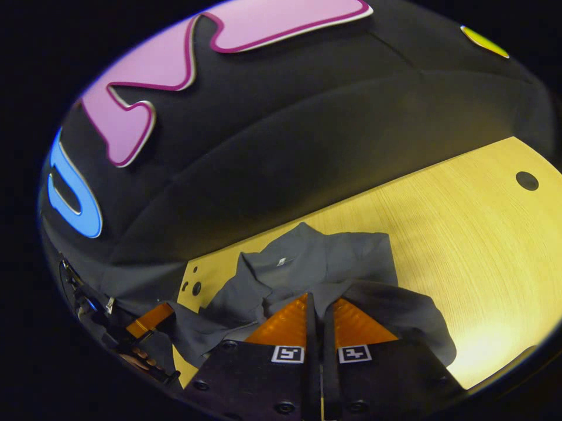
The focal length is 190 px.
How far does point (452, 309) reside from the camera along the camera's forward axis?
0.385ft

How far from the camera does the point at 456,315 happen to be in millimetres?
108

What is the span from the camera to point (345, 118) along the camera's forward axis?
18.9 cm

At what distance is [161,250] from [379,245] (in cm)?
54.0

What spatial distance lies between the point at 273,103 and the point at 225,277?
0.439 m

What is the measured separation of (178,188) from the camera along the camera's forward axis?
263 millimetres

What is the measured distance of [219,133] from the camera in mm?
195

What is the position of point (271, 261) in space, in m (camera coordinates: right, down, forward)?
(-0.020, 0.111, 0.354)

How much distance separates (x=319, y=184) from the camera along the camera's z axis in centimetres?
29.7

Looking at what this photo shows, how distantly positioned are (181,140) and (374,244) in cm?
30.1

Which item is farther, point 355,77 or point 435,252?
point 435,252

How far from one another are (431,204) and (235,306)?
0.418 m

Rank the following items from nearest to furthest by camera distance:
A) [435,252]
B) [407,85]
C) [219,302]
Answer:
[407,85] < [435,252] < [219,302]

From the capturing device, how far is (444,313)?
0.123 m

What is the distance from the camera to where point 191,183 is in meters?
0.259

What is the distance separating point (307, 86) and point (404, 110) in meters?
0.131

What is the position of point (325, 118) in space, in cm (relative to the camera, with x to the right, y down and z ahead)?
(4.6, -12.1, 19.0)

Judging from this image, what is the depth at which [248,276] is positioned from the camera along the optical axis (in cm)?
35.3

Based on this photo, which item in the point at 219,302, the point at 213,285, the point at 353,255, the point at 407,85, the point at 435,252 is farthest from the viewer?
the point at 213,285

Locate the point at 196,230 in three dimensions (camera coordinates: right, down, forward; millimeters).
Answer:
(-190, 48, 387)

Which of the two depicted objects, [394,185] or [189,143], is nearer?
[189,143]

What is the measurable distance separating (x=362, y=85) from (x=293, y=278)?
13.00 inches

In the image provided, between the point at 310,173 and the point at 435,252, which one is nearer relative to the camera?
the point at 435,252
